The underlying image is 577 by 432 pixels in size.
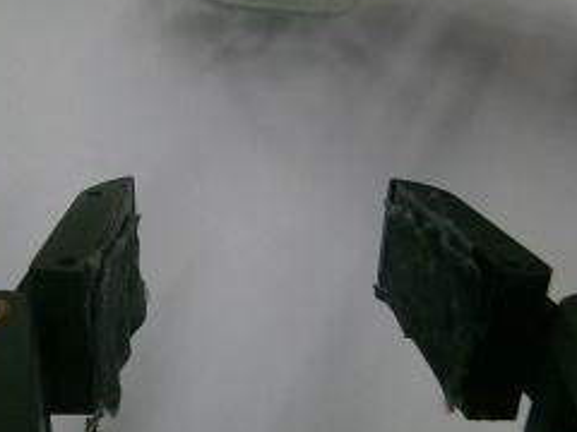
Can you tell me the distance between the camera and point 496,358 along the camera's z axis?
0.082 meters

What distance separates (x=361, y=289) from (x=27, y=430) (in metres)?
0.148

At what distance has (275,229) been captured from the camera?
0.602ft

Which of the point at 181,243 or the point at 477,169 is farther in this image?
the point at 477,169

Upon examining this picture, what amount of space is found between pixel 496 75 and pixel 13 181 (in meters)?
0.240

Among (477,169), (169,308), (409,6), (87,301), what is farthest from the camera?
(409,6)

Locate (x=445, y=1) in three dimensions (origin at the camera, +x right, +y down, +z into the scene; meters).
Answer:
(0.085, -0.119, 0.303)

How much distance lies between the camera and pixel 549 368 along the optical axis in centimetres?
7.7

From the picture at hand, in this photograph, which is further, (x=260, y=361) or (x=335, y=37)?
(x=335, y=37)

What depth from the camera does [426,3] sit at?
0.962 ft

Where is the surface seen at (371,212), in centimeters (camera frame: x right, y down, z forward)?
(3.0, -0.1, 20.5)

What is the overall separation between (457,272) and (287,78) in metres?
0.156

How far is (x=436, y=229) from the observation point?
9.2 centimetres

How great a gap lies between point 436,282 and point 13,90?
5.90 inches

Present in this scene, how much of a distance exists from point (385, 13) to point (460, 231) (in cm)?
21.5

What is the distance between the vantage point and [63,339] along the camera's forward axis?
67 mm

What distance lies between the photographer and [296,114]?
215 mm

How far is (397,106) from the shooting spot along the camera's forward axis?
0.793 ft

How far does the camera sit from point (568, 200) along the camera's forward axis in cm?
25.7

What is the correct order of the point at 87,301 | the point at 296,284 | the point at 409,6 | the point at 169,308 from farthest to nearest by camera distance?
the point at 409,6 → the point at 296,284 → the point at 169,308 → the point at 87,301

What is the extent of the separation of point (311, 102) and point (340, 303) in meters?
0.088

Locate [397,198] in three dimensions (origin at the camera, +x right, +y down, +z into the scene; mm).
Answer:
(20, -3, 104)

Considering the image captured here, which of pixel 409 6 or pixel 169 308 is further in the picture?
pixel 409 6
